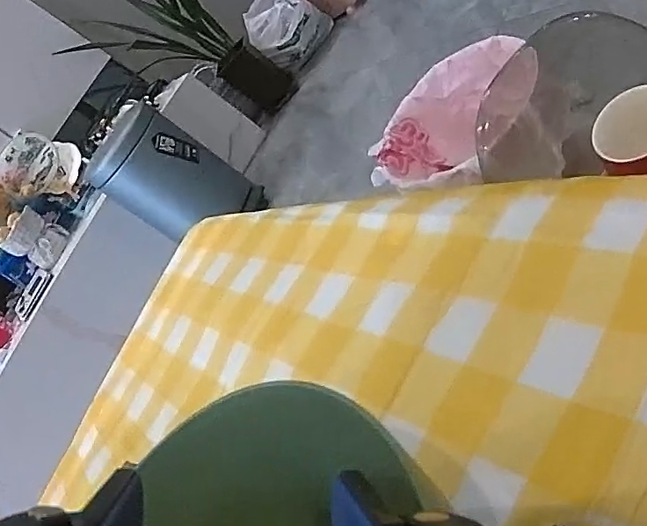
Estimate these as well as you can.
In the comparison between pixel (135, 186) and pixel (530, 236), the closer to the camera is pixel (530, 236).
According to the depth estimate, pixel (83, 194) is 1798mm from the camera.
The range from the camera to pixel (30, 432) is 1590mm.
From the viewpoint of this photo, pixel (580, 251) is 256mm away.
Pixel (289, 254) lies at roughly 450mm from the camera.
